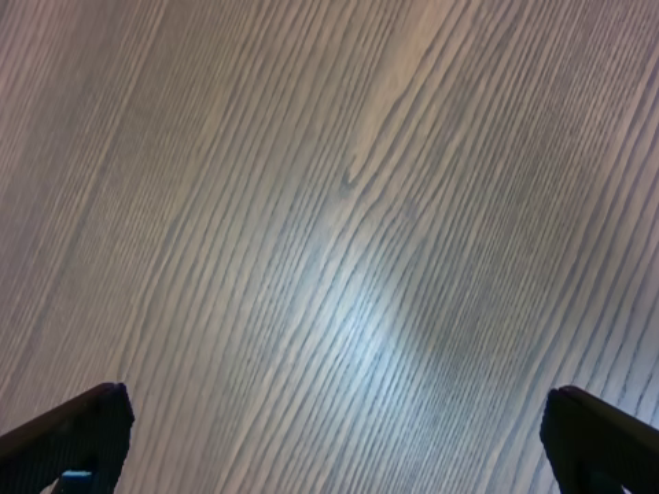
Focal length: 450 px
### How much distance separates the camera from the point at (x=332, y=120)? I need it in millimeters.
about 338 millimeters

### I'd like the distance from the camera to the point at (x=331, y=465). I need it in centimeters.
about 32 centimeters

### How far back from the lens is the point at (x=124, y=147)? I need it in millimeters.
about 381 millimeters

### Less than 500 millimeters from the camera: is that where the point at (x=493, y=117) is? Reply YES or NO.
YES

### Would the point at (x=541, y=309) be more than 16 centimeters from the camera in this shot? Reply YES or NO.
YES

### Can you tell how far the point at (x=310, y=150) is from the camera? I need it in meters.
about 0.34 meters

